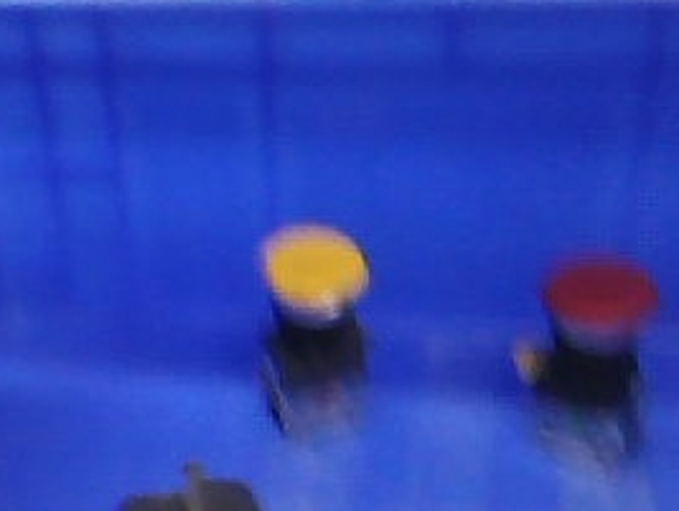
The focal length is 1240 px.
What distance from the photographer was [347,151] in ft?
1.570

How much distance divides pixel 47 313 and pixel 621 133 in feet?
0.809

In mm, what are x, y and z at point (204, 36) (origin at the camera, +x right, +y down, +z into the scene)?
(-50, -81, 458)

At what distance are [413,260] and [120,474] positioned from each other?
0.143 m

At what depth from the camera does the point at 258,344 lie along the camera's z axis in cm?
51.7

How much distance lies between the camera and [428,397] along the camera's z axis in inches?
19.28

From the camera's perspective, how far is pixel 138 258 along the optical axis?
516 mm

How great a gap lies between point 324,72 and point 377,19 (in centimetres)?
2.9

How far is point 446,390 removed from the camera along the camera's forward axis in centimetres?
49.2

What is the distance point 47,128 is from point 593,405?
230mm

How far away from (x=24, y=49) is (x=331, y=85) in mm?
119

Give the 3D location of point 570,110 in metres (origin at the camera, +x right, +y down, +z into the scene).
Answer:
(0.082, -0.052, 0.461)

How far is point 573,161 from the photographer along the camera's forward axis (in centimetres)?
47.2

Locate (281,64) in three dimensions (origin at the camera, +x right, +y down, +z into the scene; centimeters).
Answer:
(-2.2, -7.1, 46.1)

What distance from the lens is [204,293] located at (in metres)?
0.523

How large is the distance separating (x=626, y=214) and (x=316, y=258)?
0.121m

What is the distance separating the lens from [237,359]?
0.509m

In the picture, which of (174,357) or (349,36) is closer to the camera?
(349,36)

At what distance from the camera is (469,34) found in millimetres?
448
